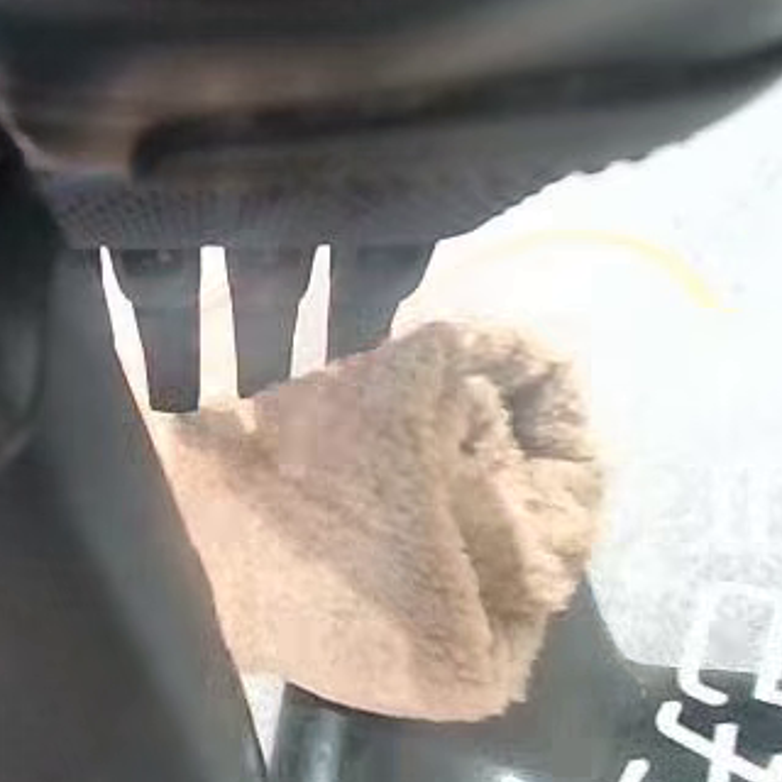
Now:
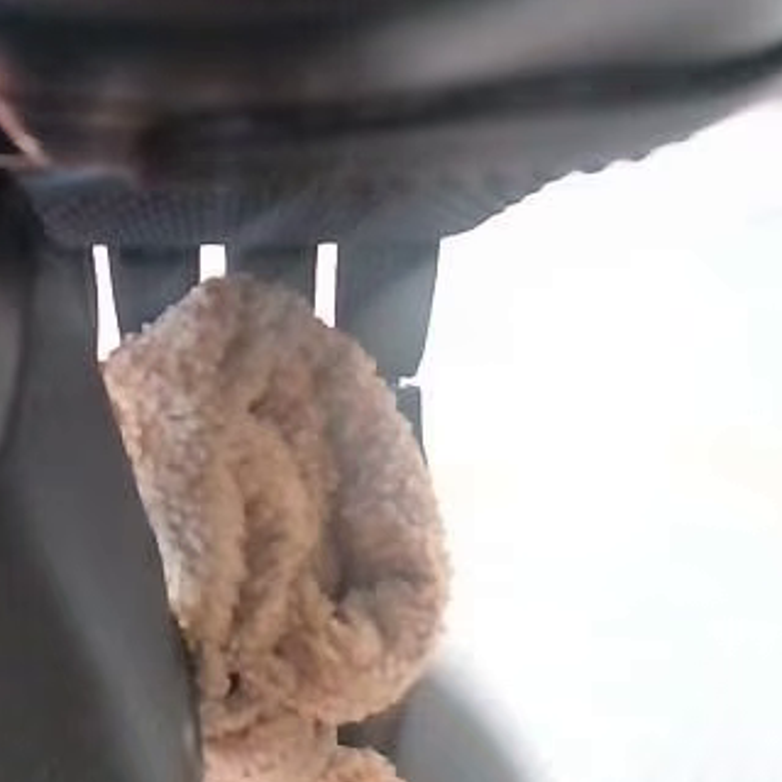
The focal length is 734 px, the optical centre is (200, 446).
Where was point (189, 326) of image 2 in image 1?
moved
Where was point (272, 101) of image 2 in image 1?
on the gripper
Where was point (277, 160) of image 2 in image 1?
on the gripper
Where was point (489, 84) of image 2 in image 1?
on the gripper
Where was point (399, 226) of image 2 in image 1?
on the gripper
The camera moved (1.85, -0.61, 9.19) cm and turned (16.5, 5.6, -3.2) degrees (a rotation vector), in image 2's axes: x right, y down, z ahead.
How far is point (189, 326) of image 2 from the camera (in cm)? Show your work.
In image 1: it moved, so can't triangulate
Depth by eye ≈ 8.6 cm
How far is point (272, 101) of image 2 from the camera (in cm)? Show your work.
In image 1: it moves with the camera, so can't triangulate
Depth by eye ≈ 4.9 cm
